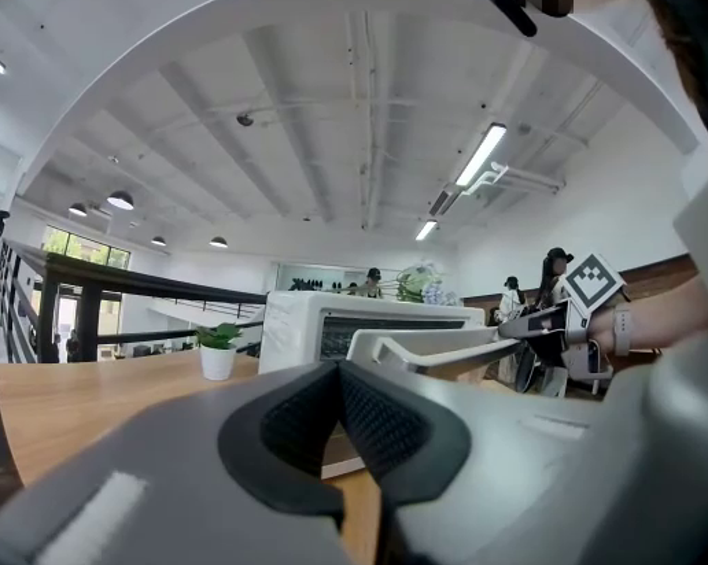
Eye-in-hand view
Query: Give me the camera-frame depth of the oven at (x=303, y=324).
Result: 22 cm
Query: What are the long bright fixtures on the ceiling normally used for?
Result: lighting the room
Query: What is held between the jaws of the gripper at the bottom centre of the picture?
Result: nothing
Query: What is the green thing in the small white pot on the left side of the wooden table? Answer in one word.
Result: plant
